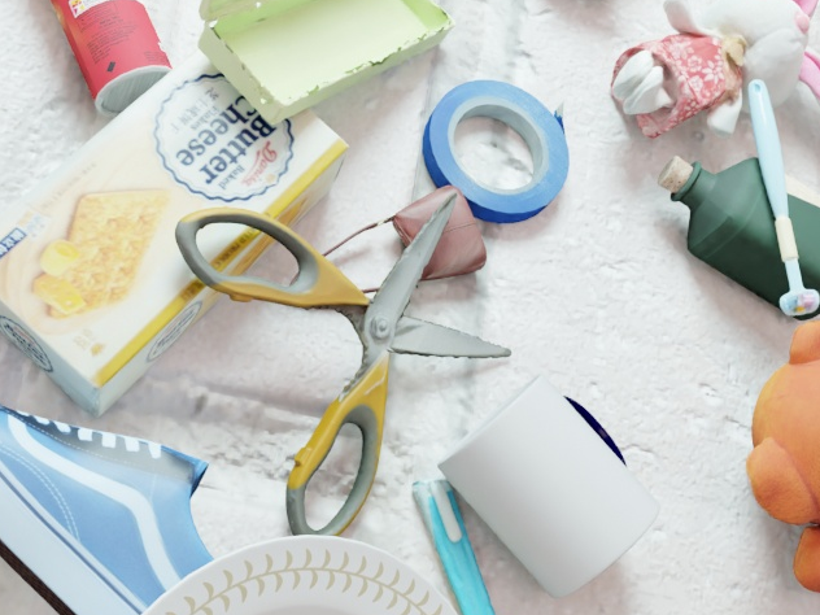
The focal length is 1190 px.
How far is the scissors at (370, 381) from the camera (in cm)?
66.1
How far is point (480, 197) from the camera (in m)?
0.744
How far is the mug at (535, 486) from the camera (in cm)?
67.1
